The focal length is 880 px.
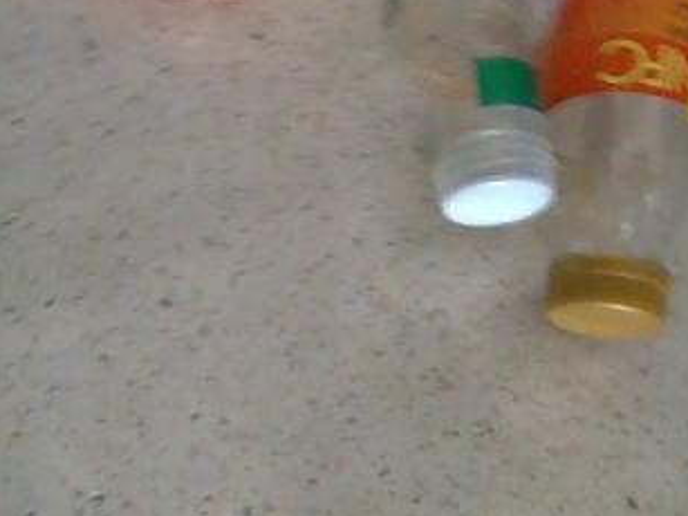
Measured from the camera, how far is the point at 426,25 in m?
0.32

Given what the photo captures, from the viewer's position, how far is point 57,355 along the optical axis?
280mm

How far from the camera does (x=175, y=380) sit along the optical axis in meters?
0.29

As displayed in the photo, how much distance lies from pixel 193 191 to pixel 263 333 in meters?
0.06

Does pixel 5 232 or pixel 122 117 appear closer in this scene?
pixel 5 232

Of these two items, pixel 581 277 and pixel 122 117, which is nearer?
pixel 581 277

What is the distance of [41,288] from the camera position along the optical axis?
0.941 feet

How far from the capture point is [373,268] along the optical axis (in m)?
0.32

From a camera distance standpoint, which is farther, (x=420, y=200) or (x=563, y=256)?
(x=420, y=200)

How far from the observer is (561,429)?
31.3 cm

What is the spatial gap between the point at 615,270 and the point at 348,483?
4.41 inches

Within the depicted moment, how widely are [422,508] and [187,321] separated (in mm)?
100

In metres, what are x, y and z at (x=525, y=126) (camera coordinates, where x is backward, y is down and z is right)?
(-0.297, -0.044, 0.060)

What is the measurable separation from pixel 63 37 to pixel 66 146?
46 millimetres

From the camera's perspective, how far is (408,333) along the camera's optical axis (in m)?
0.31

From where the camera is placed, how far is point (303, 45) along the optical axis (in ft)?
1.13

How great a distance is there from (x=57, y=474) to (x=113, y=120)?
128mm

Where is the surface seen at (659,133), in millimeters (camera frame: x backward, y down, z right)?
(-305, -42, 107)

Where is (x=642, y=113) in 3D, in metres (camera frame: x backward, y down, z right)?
(-0.303, -0.049, 0.100)

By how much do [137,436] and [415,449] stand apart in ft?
0.31

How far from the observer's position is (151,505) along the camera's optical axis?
0.888ft
